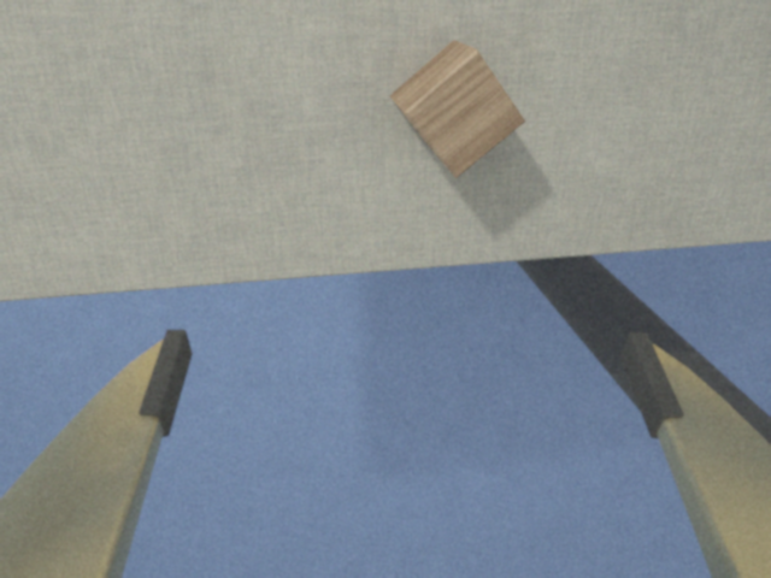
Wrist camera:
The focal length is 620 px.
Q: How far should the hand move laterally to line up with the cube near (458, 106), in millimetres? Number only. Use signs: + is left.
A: -32
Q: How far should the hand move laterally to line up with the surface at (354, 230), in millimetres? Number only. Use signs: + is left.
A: 21
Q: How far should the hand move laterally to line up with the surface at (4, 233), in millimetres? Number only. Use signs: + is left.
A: 208
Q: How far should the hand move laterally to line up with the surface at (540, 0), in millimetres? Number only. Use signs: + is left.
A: -78
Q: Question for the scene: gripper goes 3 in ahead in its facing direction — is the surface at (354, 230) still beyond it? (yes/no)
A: yes
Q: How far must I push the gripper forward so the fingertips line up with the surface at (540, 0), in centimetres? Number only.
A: 23.6
